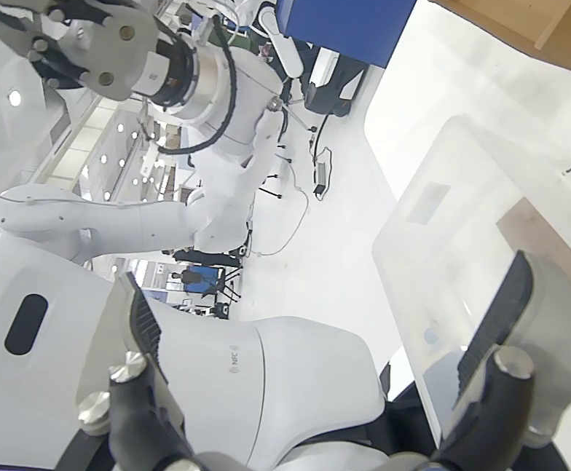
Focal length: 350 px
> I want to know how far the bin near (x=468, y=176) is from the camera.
38.9 centimeters
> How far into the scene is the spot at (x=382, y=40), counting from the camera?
126.7 centimeters
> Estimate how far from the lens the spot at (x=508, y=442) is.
5.9 centimeters
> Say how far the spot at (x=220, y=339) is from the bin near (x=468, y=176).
37.8 centimeters
